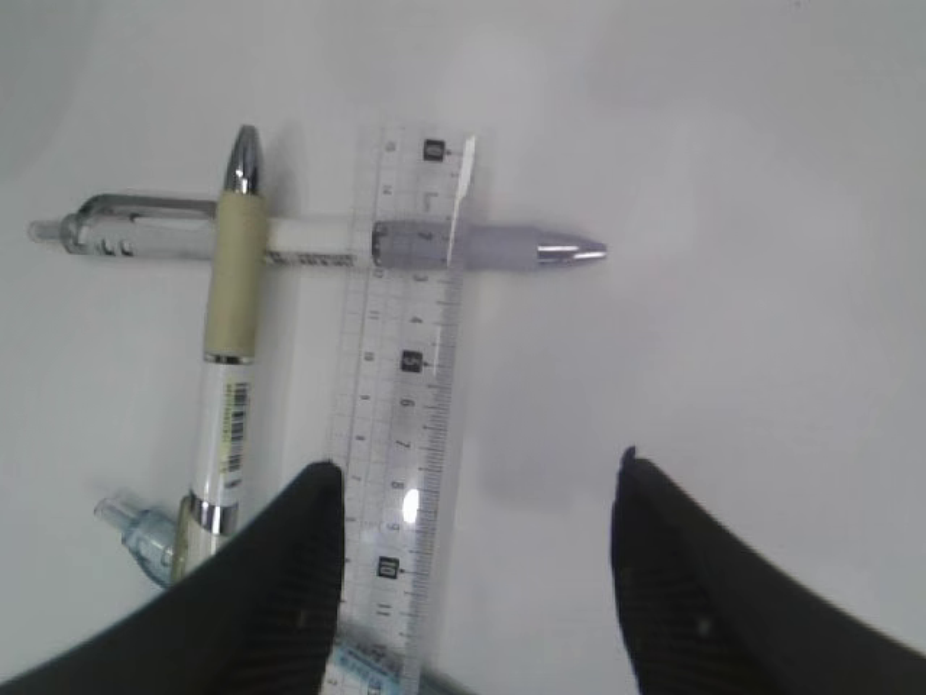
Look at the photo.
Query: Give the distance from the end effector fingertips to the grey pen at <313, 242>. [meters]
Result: 0.084 m.
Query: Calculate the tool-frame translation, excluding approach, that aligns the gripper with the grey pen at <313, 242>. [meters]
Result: 0.040 m left, then 0.029 m up.
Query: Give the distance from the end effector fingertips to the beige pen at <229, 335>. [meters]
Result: 0.078 m.
